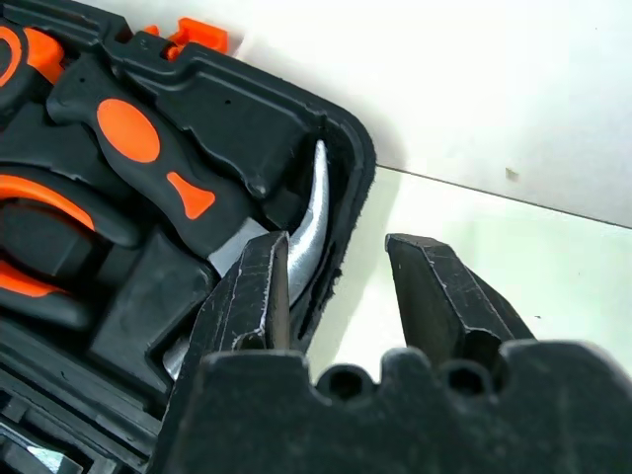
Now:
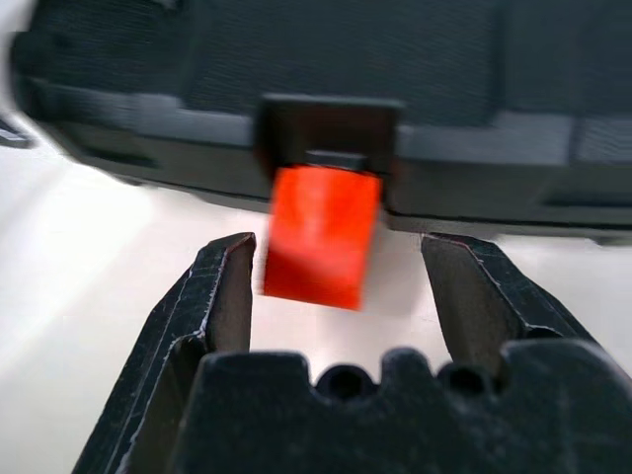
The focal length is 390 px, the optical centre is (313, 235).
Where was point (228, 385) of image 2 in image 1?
on the gripper
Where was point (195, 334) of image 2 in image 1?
on the gripper
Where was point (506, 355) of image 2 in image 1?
on the gripper
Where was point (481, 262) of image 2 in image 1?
on the gripper
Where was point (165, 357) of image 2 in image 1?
on the gripper
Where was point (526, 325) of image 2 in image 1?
on the gripper
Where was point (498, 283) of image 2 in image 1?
on the gripper
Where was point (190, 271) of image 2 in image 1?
on the gripper
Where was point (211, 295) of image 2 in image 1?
on the gripper
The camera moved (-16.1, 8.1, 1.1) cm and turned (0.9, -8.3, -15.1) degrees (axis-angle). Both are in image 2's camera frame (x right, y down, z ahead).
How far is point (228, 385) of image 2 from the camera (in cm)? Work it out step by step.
Same point in image 1: it moves with the camera, so can't triangulate
Estimated depth ≈ 5.4 cm
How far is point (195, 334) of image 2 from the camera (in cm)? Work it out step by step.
Same point in image 1: it moves with the camera, so can't triangulate
Estimated depth ≈ 6.3 cm
